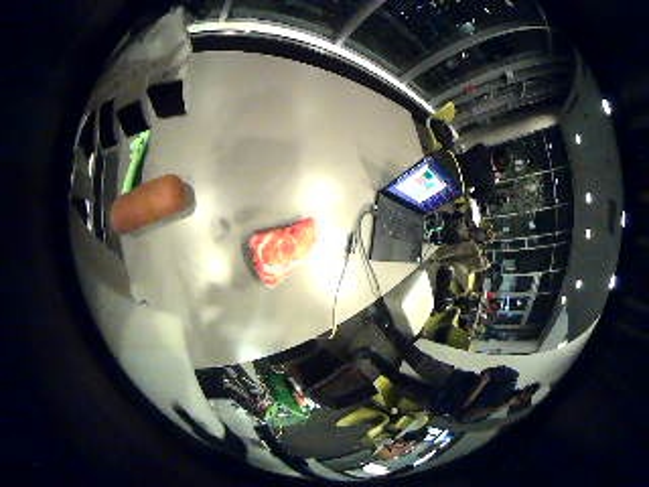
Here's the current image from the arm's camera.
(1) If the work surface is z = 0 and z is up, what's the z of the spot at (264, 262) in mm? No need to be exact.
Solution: It's 55 mm up.
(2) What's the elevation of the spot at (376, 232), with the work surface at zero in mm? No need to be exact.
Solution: It's 17 mm up.
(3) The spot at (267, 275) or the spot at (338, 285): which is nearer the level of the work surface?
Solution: The spot at (338, 285) is lower.
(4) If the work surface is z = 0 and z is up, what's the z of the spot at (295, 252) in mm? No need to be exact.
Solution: It's 64 mm up.
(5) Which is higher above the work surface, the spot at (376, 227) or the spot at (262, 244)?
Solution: It's the spot at (262, 244).
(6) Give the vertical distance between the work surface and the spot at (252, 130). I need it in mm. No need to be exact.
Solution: Its height is 0 mm.
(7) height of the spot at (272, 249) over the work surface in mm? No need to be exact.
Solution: It's 60 mm up.
